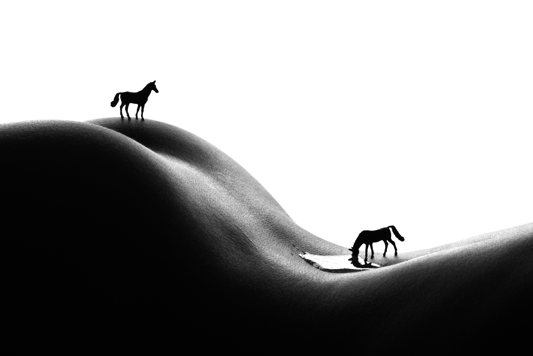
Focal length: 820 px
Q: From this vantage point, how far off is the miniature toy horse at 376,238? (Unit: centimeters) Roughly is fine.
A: 64 centimeters.
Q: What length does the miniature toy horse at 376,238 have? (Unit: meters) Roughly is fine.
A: 0.04 meters.
